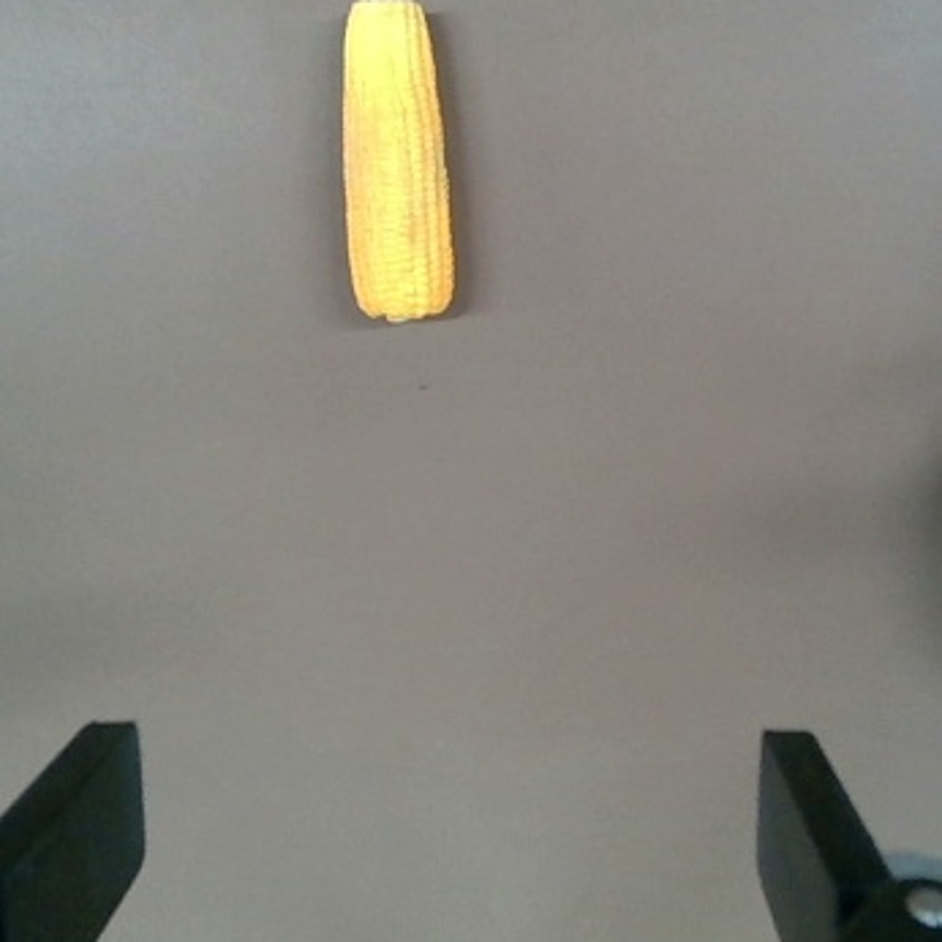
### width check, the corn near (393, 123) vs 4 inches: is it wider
no

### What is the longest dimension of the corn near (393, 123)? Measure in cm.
Maybe 15.2 centimetres.

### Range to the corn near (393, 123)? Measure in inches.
Close to 19.6 inches.

